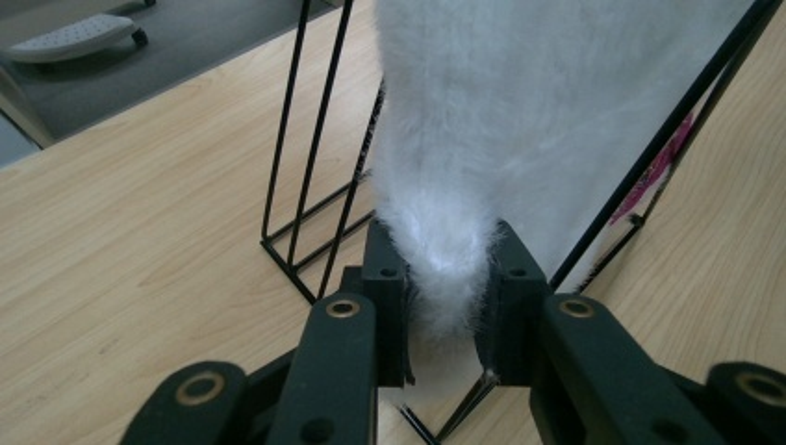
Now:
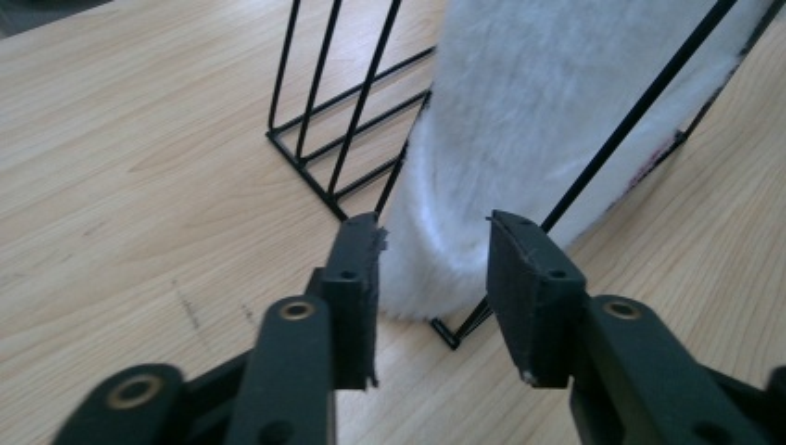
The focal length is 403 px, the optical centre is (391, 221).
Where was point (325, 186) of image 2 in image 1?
[315, 291]
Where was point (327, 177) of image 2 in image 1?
[317, 281]
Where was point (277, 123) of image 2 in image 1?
[270, 230]
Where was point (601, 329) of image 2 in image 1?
on the gripper
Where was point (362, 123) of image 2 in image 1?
[350, 224]
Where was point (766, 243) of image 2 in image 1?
[720, 325]
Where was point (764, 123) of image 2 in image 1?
[715, 201]
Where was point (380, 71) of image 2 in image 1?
[363, 169]
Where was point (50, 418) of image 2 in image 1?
out of view
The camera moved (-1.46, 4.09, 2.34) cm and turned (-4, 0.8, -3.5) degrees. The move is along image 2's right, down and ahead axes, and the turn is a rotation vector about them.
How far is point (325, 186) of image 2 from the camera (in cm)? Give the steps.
Match in image 1: (315, 291)
Lens distortion: small
Corrected for the turn = (315, 291) rotated by (4, -0.8, 3.5) degrees = (307, 258)
Parallax in y = 258 - 186 = 72 px
Pixels from centre = 258 - 221 = 37 px
Depth = (focal length * move down - pixels from centre * move ahead) / parallax = (403 * 4.09 - 37 * 2.34) / 72 = (1648.27 - 86.58) / 72 = 1561.69 / 72 = 21.7 cm
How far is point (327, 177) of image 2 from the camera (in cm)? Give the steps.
Match in image 1: (317, 281)
Lens distortion: small
Corrected for the turn = (317, 281) rotated by (4, -0.8, 3.5) degrees = (309, 248)
Parallax in y = 248 - 177 = 71 px
Pixels from centre = 248 - 221 = 27 px
Depth = (focal length * move down - pixels from centre * move ahead) / parallax = (403 * 4.09 - 27 * 2.34) / 71 = (1648.27 - 63.18) / 71 = 1585.09 / 71 = 22.3 cm
